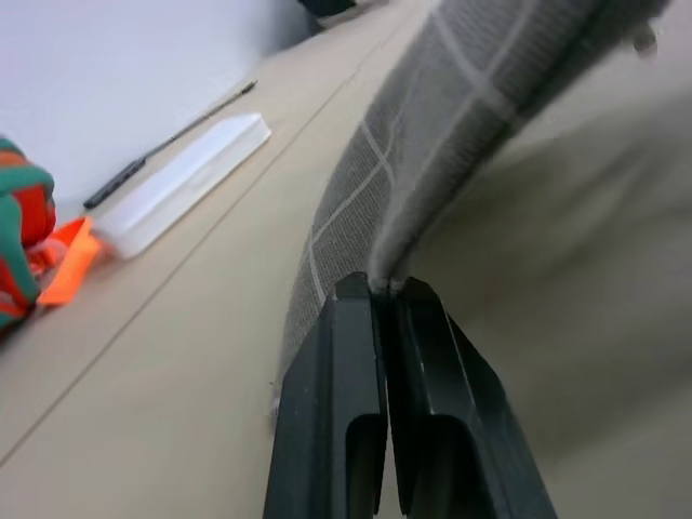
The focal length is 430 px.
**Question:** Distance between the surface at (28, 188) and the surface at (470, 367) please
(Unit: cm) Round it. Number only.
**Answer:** 42

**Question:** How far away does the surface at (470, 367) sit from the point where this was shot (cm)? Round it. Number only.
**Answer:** 6

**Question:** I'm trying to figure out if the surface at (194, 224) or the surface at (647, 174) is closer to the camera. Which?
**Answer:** surface at (647, 174)

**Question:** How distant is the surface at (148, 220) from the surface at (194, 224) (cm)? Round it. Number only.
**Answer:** 4

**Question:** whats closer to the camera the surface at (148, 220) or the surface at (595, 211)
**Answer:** surface at (595, 211)

